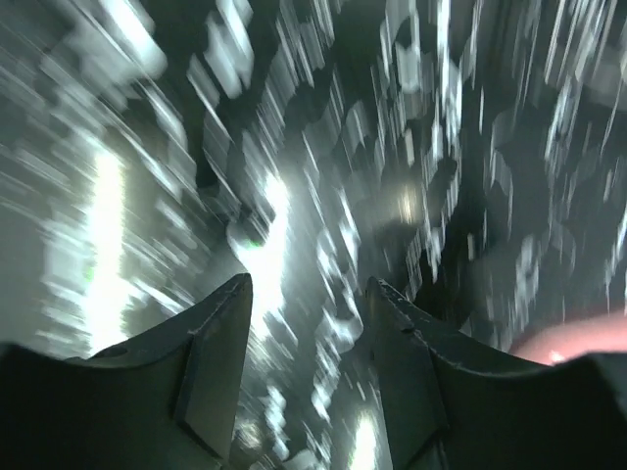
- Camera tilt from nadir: 21°
